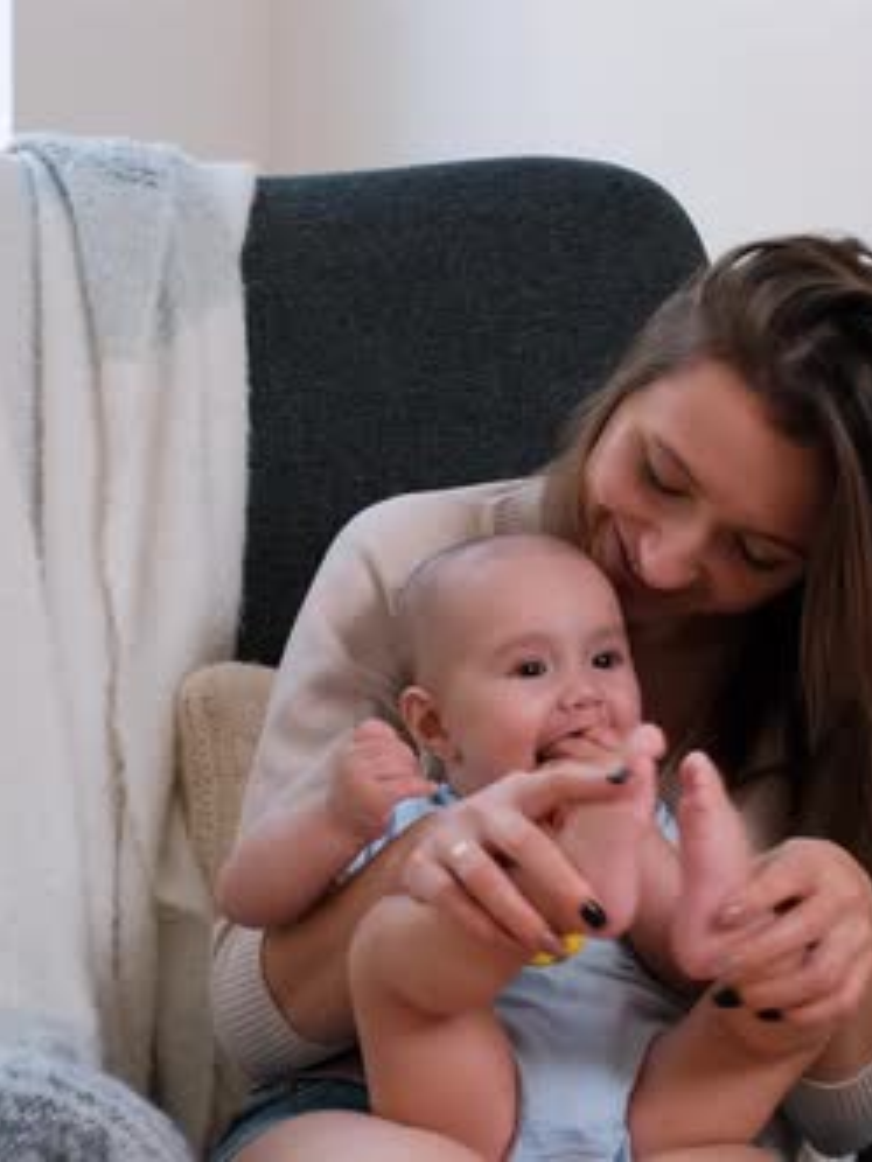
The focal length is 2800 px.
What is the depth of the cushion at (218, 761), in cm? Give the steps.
Edge pixels: (254, 665), (202, 888)
True size: about 13.9 cm
Apparent size = sqrt((254 - 202)^2 + (888 - 665)^2) = 229 px
Depth = focal length * true size / apparent size = 2800 * 13.9 / 229 = 170.0 cm
